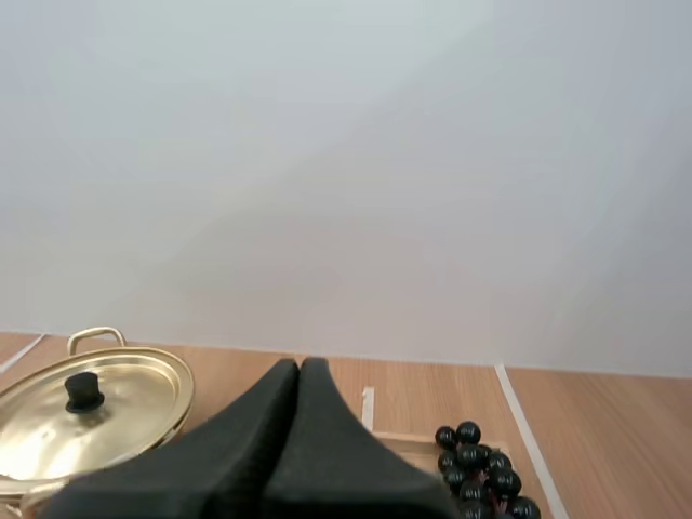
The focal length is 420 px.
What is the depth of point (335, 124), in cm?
43.3
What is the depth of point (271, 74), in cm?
41.7
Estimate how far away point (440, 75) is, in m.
0.406
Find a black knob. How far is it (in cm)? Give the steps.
Position in the image: (84, 395)
Endpoints: (83, 372), (85, 412)
Apparent span = √((85 - 83)² + (412 - 372)²) = 40 px
Actual span ≈ 3.2 cm
Distance = focal length · actual span / apparent span = 420 · 3.2 / 40 = 33.6 cm
